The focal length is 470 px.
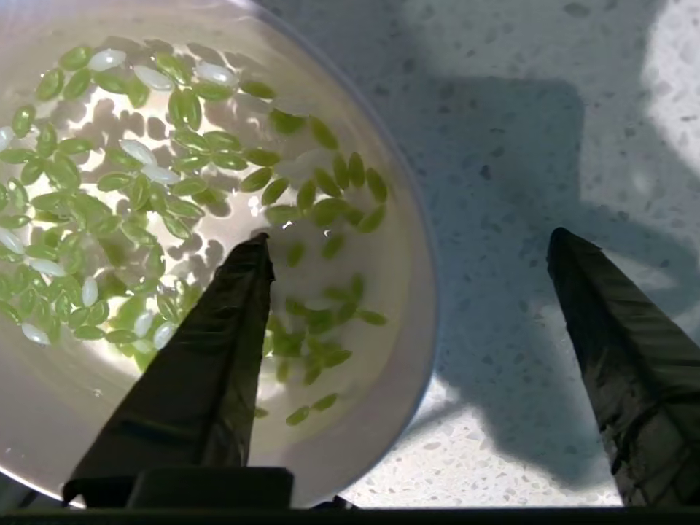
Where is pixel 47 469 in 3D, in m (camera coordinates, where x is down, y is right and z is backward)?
(0.055, -0.080, -0.129)

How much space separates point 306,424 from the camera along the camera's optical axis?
0.435ft

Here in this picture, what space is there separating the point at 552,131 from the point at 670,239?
43 millimetres

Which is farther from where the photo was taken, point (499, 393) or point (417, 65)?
point (499, 393)

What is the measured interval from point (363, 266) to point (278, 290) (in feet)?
0.080

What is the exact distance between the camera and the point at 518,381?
0.142 m

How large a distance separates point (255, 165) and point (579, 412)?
0.122 m

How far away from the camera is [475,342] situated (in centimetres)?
13.9

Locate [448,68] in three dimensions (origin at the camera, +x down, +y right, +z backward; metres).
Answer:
(-0.046, 0.023, -0.111)

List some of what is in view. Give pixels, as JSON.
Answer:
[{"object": "bowl", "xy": [379, 408]}]

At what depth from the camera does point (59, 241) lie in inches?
5.09

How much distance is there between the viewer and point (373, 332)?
121 millimetres

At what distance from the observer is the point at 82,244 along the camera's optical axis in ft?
0.421

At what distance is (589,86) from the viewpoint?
106mm

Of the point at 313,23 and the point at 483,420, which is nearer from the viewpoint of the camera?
the point at 313,23

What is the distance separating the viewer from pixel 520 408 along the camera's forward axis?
5.75 inches

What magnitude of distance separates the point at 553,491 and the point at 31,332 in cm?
17.3
